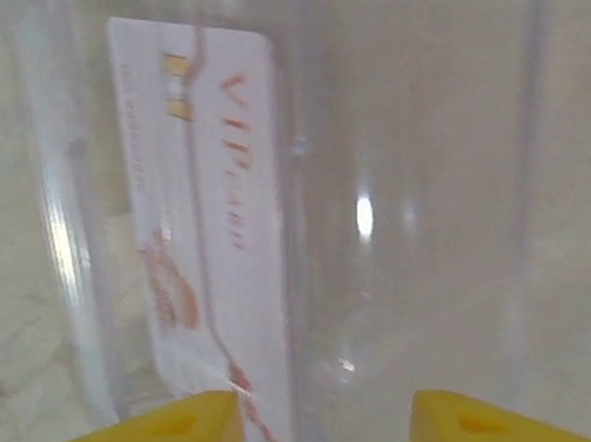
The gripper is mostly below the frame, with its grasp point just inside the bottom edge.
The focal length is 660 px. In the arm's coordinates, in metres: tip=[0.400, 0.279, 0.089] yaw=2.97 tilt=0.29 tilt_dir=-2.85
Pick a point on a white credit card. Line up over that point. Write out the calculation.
White credit card: pixel (207, 227)
Where the gripper would land: (294, 349)
Gap right in the image ≈ -0.012 m
Gap up in the image ≈ 0.017 m
Image right, in the arm's axes = (cos(yaw), sin(yaw)) = (cos(2.97), sin(2.97)) = (-0.985, 0.171)
Image up, in the arm's axes = (-sin(yaw), cos(yaw)) = (-0.171, -0.985)
Move = gap right × image right + gap up × image up = -0.012 × (-0.985, 0.171) + 0.017 × (-0.171, -0.985) = (0.009, -0.019) m
Target = tip + move = (0.400, 0.279) + (0.009, -0.019) = (0.409, 0.260) m
Distance to move = √(0.009² + (-0.019)²) = 0.021 m
Lined up before moving (within 0.02 m)? 0.021 ≥ 0.02, so no
